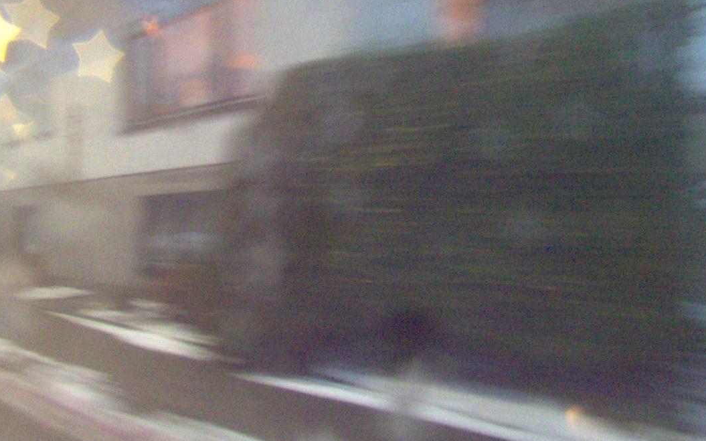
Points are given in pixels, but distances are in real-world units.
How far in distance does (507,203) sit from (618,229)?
65 centimetres

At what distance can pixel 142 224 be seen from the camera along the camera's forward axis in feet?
29.6

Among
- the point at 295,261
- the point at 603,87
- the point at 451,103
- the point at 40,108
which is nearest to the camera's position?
the point at 603,87

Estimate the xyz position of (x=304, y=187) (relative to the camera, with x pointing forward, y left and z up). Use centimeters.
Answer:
(517, 39, 25)

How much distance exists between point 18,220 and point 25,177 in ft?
3.07

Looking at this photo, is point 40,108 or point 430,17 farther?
point 40,108

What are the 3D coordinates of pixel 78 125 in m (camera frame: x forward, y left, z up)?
(10.11, 4.31, 1.45)

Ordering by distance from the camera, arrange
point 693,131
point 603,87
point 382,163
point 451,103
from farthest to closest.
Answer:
point 382,163
point 451,103
point 603,87
point 693,131

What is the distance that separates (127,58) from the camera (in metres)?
9.40

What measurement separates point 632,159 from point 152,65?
274 inches

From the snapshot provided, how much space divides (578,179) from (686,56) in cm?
79

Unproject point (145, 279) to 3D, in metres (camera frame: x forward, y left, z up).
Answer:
(9.01, 2.85, -0.78)

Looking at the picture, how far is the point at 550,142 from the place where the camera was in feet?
12.6

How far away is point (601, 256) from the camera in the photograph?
146 inches

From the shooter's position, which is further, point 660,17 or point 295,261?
point 295,261

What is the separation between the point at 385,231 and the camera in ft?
15.0

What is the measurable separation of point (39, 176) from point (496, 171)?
932 centimetres

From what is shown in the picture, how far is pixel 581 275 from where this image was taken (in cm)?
375

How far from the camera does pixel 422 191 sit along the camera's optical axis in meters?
4.40

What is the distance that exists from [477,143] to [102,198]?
7197mm

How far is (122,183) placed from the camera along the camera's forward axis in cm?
934

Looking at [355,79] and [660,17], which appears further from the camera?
[355,79]

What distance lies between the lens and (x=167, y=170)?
8.56 metres
